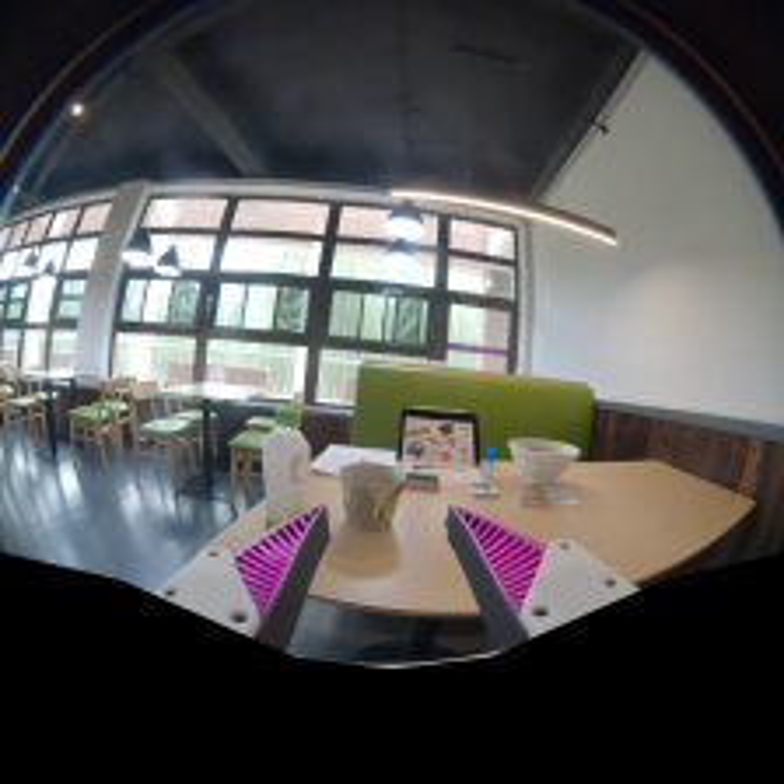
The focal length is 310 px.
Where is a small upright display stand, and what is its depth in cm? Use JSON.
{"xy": [439, 442], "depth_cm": 90.7}
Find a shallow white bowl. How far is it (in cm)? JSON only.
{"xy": [544, 456], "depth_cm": 63.4}
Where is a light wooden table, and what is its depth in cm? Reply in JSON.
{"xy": [631, 526], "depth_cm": 39.7}
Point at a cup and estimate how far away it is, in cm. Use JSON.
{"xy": [369, 495], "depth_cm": 43.8}
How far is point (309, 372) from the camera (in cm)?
334.5
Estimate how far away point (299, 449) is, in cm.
34.0
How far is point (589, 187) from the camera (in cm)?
161.3
